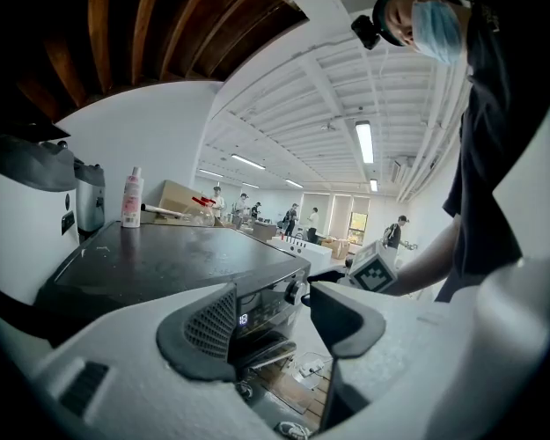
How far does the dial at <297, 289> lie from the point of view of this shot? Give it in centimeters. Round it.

31 cm

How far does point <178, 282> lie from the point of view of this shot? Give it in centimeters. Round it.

18 cm

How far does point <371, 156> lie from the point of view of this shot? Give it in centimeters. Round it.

195 cm

